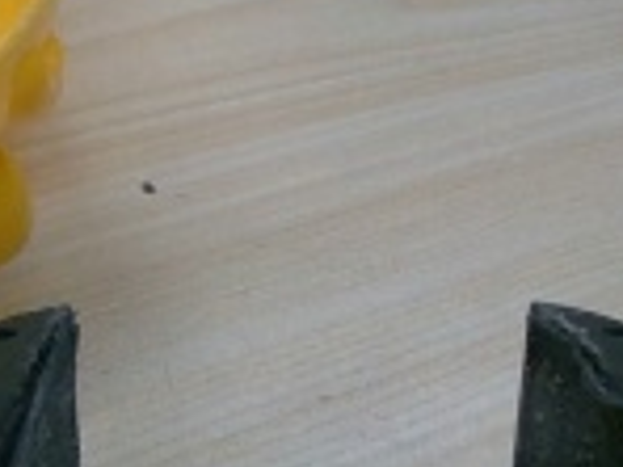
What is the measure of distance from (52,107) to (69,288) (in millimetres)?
47

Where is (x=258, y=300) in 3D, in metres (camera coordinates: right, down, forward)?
(-0.010, 0.012, 0.166)

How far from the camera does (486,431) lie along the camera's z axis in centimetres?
15.9

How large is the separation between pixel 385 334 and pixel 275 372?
0.02m

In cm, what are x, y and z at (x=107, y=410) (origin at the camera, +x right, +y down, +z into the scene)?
(-3.3, 2.9, 14.3)

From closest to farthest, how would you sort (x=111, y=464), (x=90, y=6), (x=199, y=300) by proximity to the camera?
(x=111, y=464) → (x=199, y=300) → (x=90, y=6)

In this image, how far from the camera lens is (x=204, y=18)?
0.22m

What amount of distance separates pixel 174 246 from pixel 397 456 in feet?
0.18

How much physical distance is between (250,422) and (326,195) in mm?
57

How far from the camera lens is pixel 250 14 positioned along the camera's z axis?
22.3 cm

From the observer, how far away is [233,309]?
0.16m

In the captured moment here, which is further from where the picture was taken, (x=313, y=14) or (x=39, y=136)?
(x=313, y=14)

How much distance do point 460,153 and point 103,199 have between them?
81mm

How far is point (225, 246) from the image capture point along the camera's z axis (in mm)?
172

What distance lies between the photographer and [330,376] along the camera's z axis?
0.16 meters

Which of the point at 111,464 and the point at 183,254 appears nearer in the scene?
the point at 111,464

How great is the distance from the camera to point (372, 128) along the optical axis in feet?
0.68

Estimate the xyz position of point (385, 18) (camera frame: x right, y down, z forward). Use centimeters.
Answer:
(1.8, -5.3, 23.5)

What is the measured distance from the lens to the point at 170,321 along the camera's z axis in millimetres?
158

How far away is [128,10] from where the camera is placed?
0.21 metres

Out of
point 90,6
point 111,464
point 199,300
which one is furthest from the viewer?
point 90,6

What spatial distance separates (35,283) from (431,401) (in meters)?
0.07

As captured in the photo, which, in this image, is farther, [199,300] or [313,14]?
[313,14]
